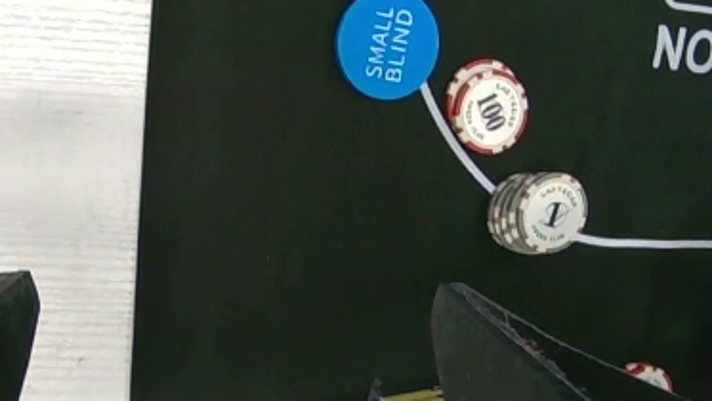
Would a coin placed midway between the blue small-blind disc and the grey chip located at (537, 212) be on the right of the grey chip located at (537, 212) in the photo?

No

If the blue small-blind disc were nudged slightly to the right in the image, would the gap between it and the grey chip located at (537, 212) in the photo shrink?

Yes

